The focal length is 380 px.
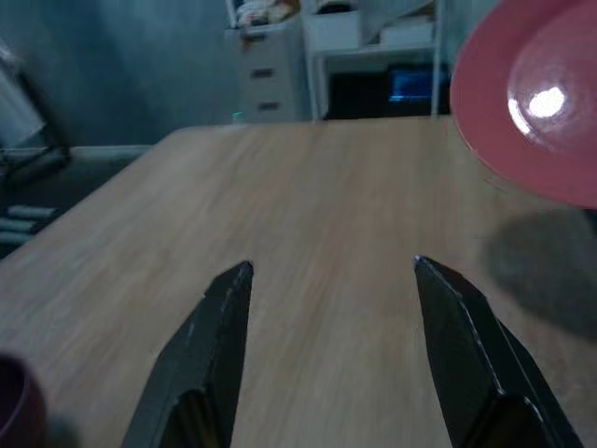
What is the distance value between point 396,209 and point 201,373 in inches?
15.28

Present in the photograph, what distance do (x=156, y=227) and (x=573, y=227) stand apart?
459 mm

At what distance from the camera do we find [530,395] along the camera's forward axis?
6.4cm

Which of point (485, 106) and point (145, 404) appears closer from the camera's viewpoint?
point (145, 404)

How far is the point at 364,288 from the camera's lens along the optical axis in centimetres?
33.7

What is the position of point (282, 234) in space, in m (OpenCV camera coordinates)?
(-0.021, 0.014, 0.426)

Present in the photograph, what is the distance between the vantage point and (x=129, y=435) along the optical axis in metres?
0.061

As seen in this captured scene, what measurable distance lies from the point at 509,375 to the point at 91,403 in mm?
311

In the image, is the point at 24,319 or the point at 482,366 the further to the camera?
the point at 24,319

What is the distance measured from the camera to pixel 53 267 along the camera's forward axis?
0.445 meters

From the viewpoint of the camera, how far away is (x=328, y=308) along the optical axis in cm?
32.4

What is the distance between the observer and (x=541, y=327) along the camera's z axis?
0.901ft

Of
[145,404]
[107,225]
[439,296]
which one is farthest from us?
[107,225]

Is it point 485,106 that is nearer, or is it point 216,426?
point 216,426

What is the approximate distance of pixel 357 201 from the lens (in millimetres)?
459

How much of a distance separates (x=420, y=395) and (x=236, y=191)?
1.190 feet

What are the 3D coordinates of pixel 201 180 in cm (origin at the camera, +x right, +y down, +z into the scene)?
(-15.0, -6.3, 57.5)

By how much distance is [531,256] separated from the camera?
33.4 cm

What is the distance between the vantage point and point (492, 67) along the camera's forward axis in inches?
11.77

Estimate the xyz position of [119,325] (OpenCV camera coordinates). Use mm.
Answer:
(-167, 95, 349)

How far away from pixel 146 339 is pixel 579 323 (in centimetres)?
34.1

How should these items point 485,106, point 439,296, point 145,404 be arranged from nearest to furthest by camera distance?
point 145,404
point 439,296
point 485,106

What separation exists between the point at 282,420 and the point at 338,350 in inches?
2.56
